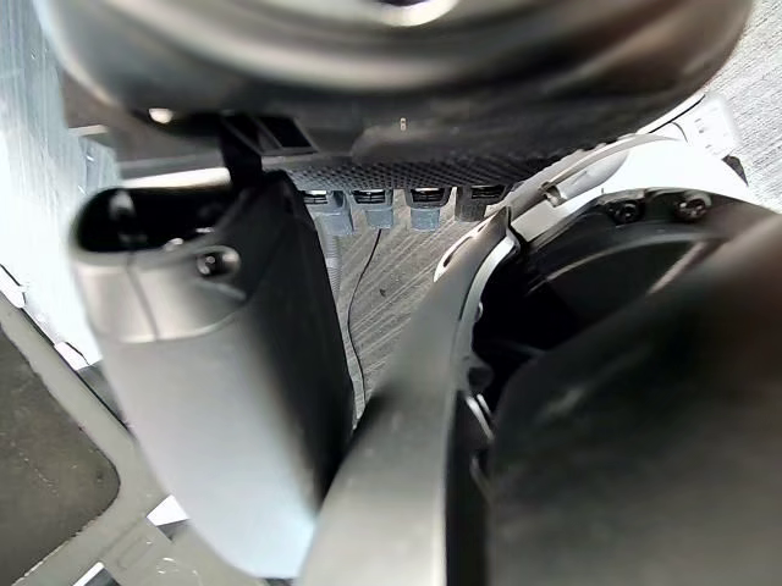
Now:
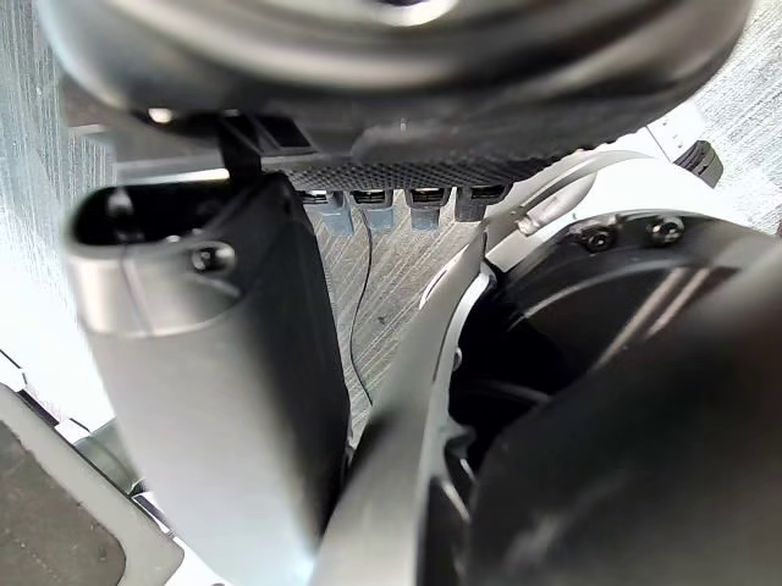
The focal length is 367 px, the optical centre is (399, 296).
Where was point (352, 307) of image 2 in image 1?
[356, 275]
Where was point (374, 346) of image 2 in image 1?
[372, 316]
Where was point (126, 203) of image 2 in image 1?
on the gripper
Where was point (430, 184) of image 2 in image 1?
on the gripper
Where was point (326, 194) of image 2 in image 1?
on the gripper
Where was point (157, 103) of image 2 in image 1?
on the gripper
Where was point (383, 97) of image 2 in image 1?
on the gripper
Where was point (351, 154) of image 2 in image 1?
on the gripper
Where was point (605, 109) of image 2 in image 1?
on the gripper
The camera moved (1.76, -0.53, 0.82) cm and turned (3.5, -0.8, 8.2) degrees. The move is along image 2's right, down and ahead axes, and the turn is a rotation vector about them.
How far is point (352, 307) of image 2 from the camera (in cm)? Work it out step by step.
In image 1: (356, 275)
Lens distortion: small
Without the rotation = (356, 275) rotated by (-3.5, 0.8, -8.2) degrees = (360, 303)
Disparity in x = 360 - 352 = 8 px, too small to triangulate
Depth by eye: about 89.5 cm
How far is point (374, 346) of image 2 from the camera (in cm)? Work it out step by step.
In image 1: (372, 316)
Lens distortion: small
Without the rotation = (372, 316) rotated by (-3.5, 0.8, -8.2) degrees = (382, 342)
Disparity in x = 382 - 374 = 8 px, too small to triangulate
Depth by eye: about 93.2 cm
